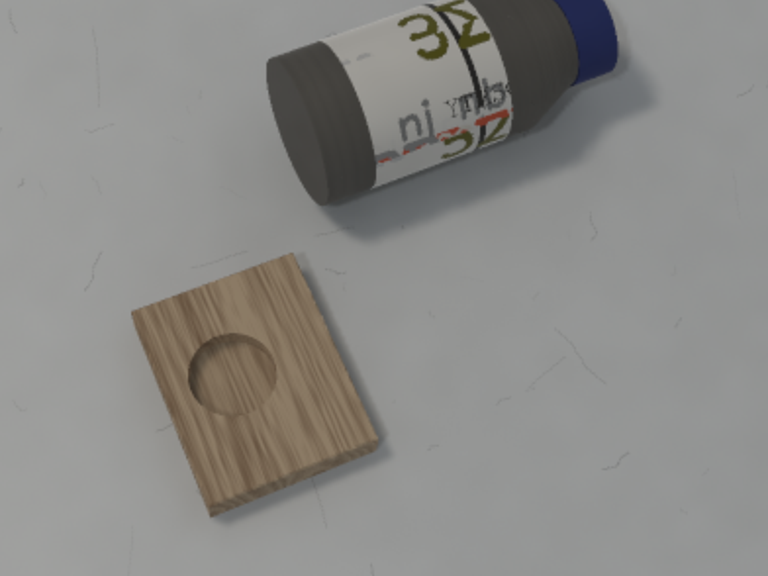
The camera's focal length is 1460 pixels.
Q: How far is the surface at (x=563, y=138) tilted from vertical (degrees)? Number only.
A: 90
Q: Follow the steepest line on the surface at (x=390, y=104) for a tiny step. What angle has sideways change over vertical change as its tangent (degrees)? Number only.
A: 57
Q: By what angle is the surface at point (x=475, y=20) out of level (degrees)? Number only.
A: 7
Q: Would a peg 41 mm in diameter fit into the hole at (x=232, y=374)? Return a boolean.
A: False
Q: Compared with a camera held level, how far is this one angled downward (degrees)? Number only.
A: 65
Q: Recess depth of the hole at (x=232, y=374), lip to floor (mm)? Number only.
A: 6
